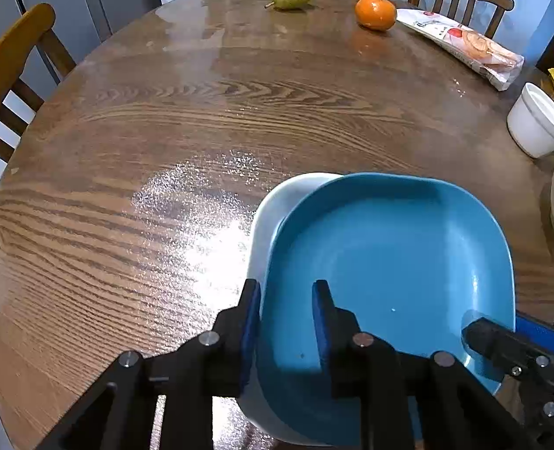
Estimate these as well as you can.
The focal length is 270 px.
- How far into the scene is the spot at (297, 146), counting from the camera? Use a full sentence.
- The spot at (297, 146) lies at roughly 19.5 centimetres from the camera.
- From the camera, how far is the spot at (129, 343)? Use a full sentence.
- The camera is separated from the spot at (129, 343) by 13.7 centimetres.
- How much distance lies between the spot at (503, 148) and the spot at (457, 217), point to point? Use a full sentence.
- The direct distance between the spot at (503, 148) and the spot at (457, 217) works out to 18.3 centimetres.
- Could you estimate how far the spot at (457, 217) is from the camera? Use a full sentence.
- Looking through the camera, the spot at (457, 217) is about 12.8 centimetres away.
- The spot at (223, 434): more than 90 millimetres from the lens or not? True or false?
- True.
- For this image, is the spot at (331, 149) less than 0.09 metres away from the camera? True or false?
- False.
